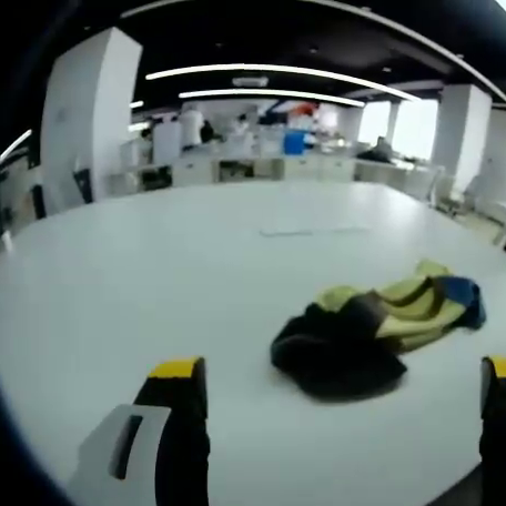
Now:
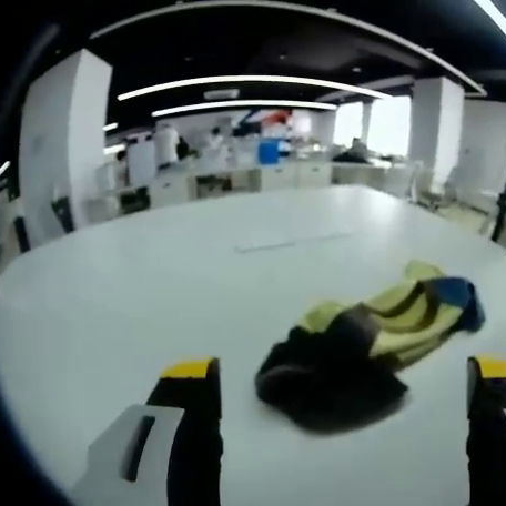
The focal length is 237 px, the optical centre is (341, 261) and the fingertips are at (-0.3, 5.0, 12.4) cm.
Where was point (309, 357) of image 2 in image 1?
[322, 331]
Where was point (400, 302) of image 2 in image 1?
[408, 293]
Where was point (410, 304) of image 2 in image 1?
[417, 296]
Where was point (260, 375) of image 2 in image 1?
[276, 343]
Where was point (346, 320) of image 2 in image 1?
[358, 303]
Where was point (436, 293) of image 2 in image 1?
[443, 289]
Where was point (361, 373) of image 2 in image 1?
[367, 353]
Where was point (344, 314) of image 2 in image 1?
[356, 298]
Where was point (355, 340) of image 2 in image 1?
[364, 321]
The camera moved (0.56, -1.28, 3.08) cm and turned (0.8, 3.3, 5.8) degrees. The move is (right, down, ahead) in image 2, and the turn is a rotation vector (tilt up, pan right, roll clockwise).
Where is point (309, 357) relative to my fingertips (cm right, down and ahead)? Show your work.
Same point in image 1: (322, 331)
Lens distortion: too large to triangulate
Depth ≈ 22.7 cm
Right of the camera ≈ -3.3 cm
Down from the camera ≈ 9.8 cm
From the fingertips = (right, down, depth) - fingertips = (-3.3, 9.8, 22.7) - (-0.3, 5.0, 12.4) = (-3.0, 4.8, 10.3) cm
Would closing now pinch that exact spot? no
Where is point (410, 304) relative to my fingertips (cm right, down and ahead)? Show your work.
Same point in image 1: (417, 296)
Lens distortion: small
Without the rotation = (417, 296) rotated by (-0.8, -3.3, -5.8) degrees = (406, 292)
Parallax in y = 292 - 304 = -12 px
Pixels from centre = 292 - 261 = 31 px
Depth = (focal length × move down - pixels from centre × move ahead) / parallax = (237 × (-1.28) - 31 × 3.08) / (-12) = (-303.36 - 95.48) / (-12) = -398.84 / (-12) = 33.2 cm
Right of the camera ≈ 10.0 cm
Down from the camera ≈ 6.3 cm
From the fingertips = (right, down, depth) - fingertips = (10.0, 6.3, 33.2) - (-0.3, 5.0, 12.4) = (10.3, 1.3, 20.8) cm
Would closing now pinch that exact spot? no
